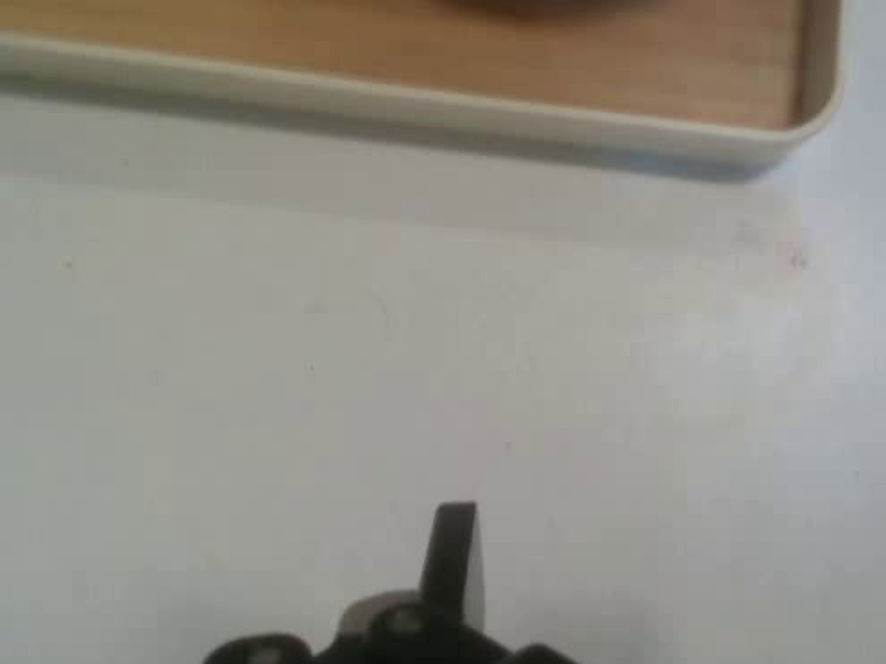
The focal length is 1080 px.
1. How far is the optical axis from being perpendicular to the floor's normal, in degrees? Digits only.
80
